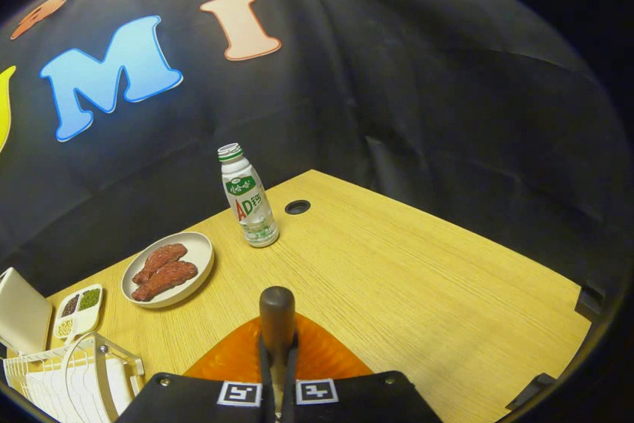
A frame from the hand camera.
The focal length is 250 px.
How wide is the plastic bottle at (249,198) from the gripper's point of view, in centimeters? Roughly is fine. Roughly 6 centimeters.
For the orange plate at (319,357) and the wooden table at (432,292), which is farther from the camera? My answer is the wooden table.
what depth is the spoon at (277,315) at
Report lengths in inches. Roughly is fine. That's 4 inches.
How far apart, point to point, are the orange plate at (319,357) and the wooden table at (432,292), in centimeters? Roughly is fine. Roughly 20 centimeters in a straight line.
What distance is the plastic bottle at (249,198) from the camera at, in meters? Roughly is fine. The camera is 0.36 meters from the plastic bottle at (249,198).
